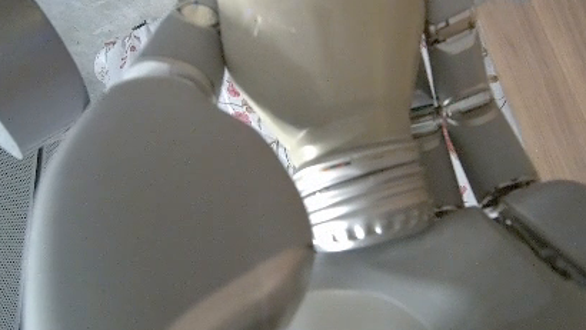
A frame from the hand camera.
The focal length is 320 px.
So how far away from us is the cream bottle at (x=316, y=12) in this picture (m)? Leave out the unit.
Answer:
0.074
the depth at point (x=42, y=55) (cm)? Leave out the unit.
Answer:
19.5
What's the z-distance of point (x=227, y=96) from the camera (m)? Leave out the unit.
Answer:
0.709
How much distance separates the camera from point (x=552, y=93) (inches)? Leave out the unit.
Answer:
14.0
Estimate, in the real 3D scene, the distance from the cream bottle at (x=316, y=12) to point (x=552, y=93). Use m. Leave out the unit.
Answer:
0.415
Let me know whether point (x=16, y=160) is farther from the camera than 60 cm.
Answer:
yes
